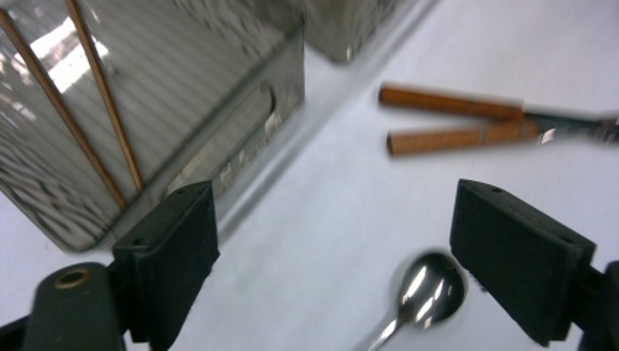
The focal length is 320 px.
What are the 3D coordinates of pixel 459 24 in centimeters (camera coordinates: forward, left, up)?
(25.2, -12.0, 12.1)

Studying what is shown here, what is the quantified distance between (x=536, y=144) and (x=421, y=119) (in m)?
0.081

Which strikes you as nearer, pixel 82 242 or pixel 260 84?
pixel 260 84

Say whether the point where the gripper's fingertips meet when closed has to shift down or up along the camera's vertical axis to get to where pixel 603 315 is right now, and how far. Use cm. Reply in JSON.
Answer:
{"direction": "down", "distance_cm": 1.8}

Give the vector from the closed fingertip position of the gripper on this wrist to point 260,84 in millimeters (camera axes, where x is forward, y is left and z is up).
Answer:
(48, 34, 54)

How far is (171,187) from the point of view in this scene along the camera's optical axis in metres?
0.151

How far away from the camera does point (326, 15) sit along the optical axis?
0.660ft

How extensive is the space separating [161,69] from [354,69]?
14.7cm

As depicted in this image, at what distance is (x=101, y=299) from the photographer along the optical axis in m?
0.055

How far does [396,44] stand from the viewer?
0.247 metres

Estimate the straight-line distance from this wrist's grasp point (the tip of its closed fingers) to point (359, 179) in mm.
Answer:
105

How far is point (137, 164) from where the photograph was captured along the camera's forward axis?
8.56 inches

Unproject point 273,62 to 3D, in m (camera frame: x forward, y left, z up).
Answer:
(0.158, 0.018, 0.057)

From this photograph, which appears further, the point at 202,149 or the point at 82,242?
the point at 82,242

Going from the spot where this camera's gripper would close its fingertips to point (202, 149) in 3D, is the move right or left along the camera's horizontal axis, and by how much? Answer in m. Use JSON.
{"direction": "left", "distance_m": 0.062}

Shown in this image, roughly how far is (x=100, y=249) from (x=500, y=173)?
26.8 centimetres

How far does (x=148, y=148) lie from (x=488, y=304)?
0.799 ft

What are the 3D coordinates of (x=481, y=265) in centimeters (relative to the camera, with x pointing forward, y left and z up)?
(8.7, -4.7, -2.5)

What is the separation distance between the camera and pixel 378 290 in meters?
0.194

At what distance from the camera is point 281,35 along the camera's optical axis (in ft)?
0.624

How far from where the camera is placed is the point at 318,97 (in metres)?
0.234

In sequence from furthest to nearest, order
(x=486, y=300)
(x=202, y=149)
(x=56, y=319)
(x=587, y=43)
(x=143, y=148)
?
(x=587, y=43) > (x=143, y=148) > (x=486, y=300) > (x=202, y=149) > (x=56, y=319)

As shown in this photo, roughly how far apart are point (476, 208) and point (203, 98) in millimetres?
202

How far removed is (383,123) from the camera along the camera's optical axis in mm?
227

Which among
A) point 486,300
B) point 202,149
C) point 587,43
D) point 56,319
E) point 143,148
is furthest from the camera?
point 587,43

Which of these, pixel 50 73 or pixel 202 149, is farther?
pixel 50 73

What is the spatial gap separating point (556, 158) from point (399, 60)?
13.0 centimetres
